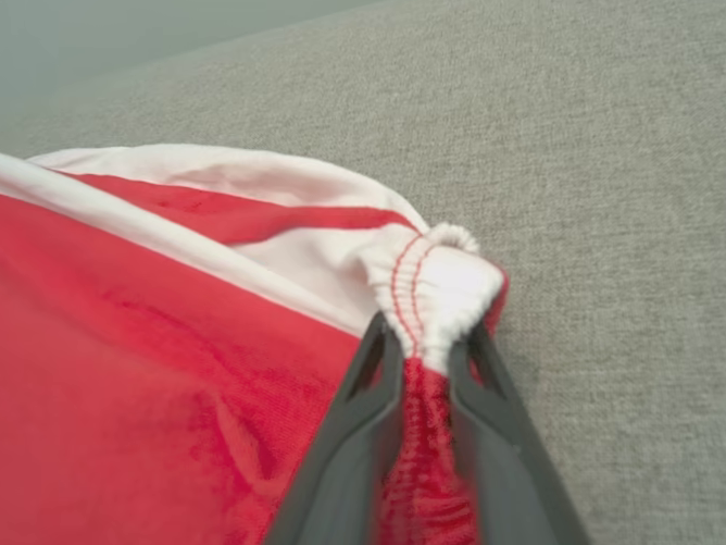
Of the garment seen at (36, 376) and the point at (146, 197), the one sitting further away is the point at (146, 197).
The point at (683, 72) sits 160 mm from the camera.
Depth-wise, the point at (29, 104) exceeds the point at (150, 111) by 101 mm.
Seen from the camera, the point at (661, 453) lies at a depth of 96 mm.
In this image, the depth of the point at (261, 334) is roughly 132 mm.
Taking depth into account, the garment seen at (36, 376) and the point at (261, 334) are 67 mm apart.
